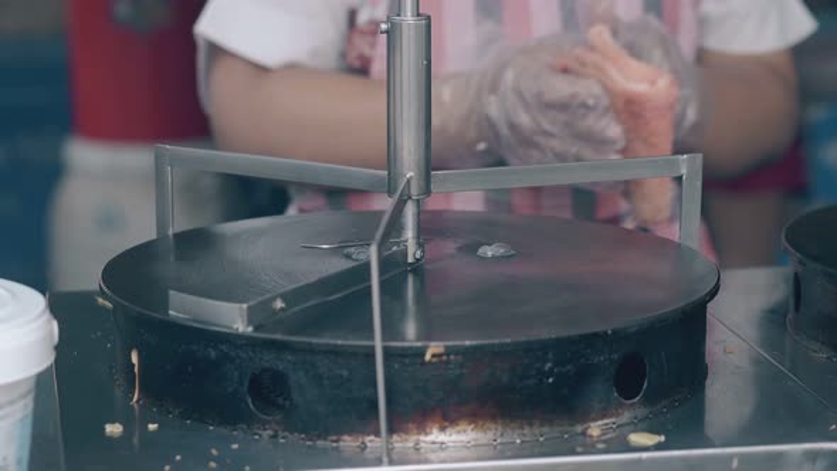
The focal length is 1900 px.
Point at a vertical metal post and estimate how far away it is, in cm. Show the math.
Position in the image: (691, 200)
Opposite edges: (690, 246), (693, 155)
Span in pixels = sqrt((693 - 690)**2 + (246 - 155)**2) = 91 px
Real span ~ 6.5 cm
Depth = focal length * real span / span in pixels = 1900 * 6.5 / 91 = 135.7 cm
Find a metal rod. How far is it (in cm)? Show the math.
Position in the image: (378, 305)
Opposite edges: (383, 461), (409, 175)
Span in pixels = sqrt((409 - 383)**2 + (461 - 175)**2) = 287 px
Real span ~ 17.8 cm
Depth = focal length * real span / span in pixels = 1900 * 17.8 / 287 = 117.8 cm
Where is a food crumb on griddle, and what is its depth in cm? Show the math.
Position in the image: (135, 375)
Opposite edges: (135, 349), (135, 403)
Span in pixels = 403 - 349 = 54 px
Real span ~ 3.5 cm
Depth = focal length * real span / span in pixels = 1900 * 3.5 / 54 = 123.1 cm
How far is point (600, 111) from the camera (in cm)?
162.6
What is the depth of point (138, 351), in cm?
121.5
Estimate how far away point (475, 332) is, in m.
1.15
